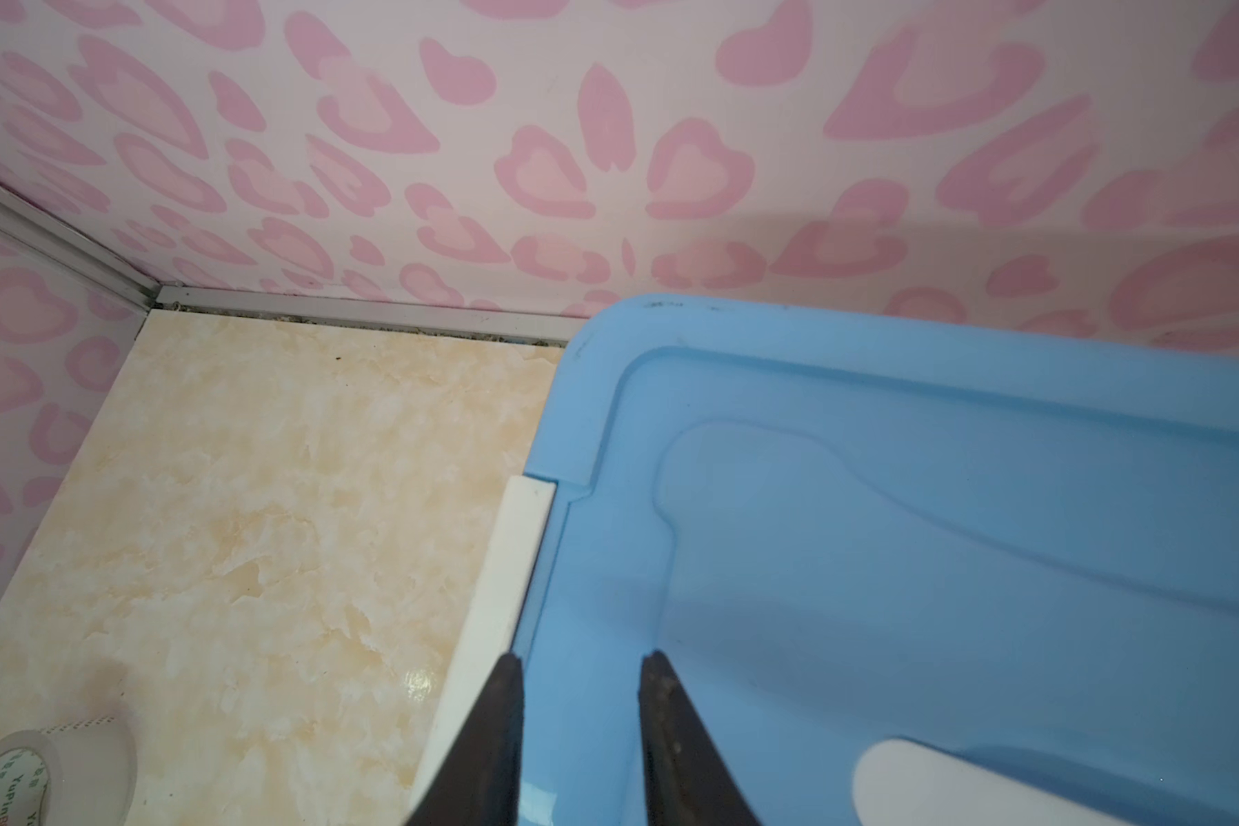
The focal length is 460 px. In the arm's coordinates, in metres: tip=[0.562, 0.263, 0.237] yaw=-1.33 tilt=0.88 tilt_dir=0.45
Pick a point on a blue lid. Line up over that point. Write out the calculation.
Blue lid: pixel (913, 527)
Going straight down, the gripper lands at: (610, 661)
Error right in the image ~ 0.087 m
Error up in the image ~ 0.032 m
Image right, in the arm's axes = (cos(yaw), sin(yaw)) = (cos(-1.33), sin(-1.33)) = (0.238, -0.971)
Image up, in the arm's axes = (-sin(yaw), cos(yaw)) = (0.971, 0.238)
Move = error right * image right + error up * image up = 0.087 * (0.238, -0.971) + 0.032 * (0.971, 0.238) = (0.052, -0.077) m
Target = tip + move = (0.562, 0.263) + (0.052, -0.077) = (0.614, 0.186) m
Length of the move = sqrt(0.052**2 + (-0.077)**2) = 0.093 m
Lined up already (within 0.02 m)? 0.093 >= 0.02, so no
